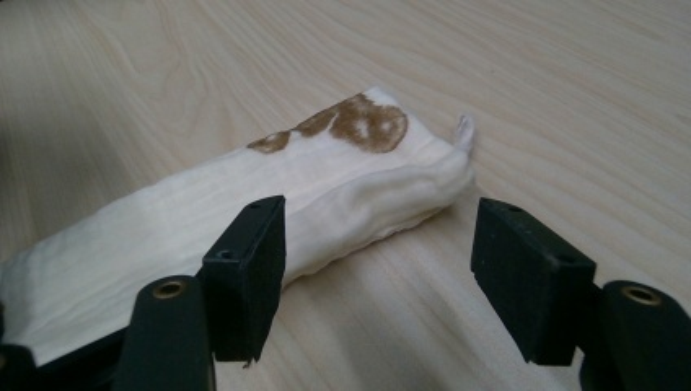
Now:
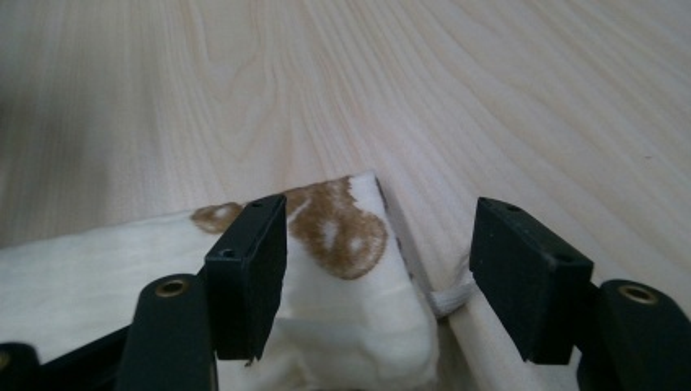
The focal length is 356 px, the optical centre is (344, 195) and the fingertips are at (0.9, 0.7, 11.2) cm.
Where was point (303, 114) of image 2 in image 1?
[234, 95]
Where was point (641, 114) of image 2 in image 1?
[483, 47]
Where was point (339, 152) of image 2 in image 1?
[271, 113]
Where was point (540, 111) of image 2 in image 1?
[415, 57]
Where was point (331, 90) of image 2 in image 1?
[252, 74]
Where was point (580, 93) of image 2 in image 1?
[440, 42]
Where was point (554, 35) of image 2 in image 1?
[413, 9]
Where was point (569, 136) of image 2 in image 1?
[439, 68]
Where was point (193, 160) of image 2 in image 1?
[144, 146]
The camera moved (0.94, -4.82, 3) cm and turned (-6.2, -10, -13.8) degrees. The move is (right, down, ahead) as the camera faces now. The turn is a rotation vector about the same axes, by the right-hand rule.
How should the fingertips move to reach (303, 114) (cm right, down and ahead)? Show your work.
In image 1: (234, 95)
Lens distortion: small
Corrected for the turn = (234, 95) rotated by (6.2, 10, 13.8) degrees = (327, 40)
Disparity in y = 40 - 114 = -74 px
Pixels from centre = 40 - 195 = -155 px
Depth = (focal length * move down - pixels from centre * move ahead) / disparity = (356 * (-4.82) - (-155) * 3) / (-74) = (-1715.92 - (-465)) / (-74) = -1250.92 / (-74) = 16.9 cm
Right of the camera = (x - centre x) * depth / focal length = (303 - 344) * 16.9 / 356 = -1.9 cm
Down from the camera = (y - centre y) * depth / focal length = (114 - 195) * 16.9 / 356 = -3.8 cm
Offset = (right, down, depth) - fingertips = (-1.9, -3.8, 16.9) - (0.9, 0.7, 11.2) = (-2.8, -4.5, 5.7) cm
Between the fingers? no
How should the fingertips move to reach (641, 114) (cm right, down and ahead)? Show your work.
In image 1: (483, 47)
Lens distortion: small
Corrected for the turn = (483, 47) rotated by (6.2, 10, 13.8) degrees = (613, 34)
Disparity in y = 34 - 114 = -80 px
Pixels from centre = 34 - 195 = -161 px
Depth = (focal length * move down - pixels from centre * move ahead) / disparity = (356 * (-4.82) - (-161) * 3) / (-80) = (-1715.92 - (-483)) / (-80) = -1232.92 / (-80) = 15.4 cm
Right of the camera ~ 13.0 cm
Down from the camera ~ -3.5 cm
Offset = (right, down, depth) - fingertips = (13.0, -3.5, 15.4) - (0.9, 0.7, 11.2) = (12.1, -4.2, 4.2) cm
Between the fingers? no
